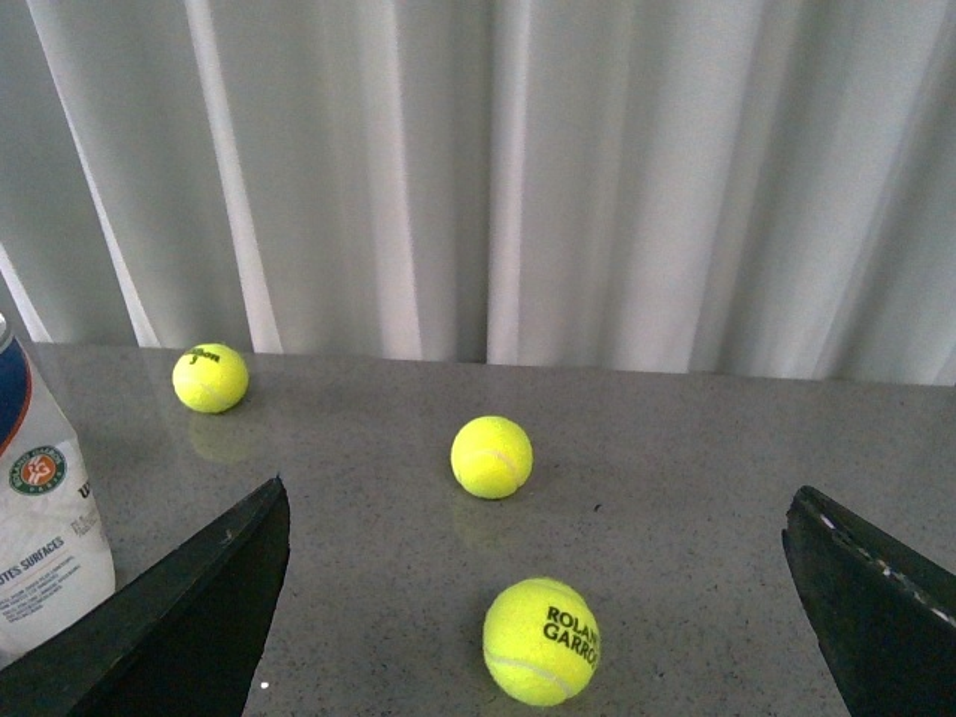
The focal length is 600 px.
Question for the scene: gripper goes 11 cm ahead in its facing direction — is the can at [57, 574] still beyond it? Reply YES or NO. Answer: YES
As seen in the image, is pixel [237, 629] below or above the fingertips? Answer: Pixel [237, 629] appears below the fingertips in the image.
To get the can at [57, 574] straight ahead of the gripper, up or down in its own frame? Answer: It's down.
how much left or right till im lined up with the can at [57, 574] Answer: About 25.0 cm left.
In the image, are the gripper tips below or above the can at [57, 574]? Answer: The gripper tips appear above the can at [57, 574] in the image.
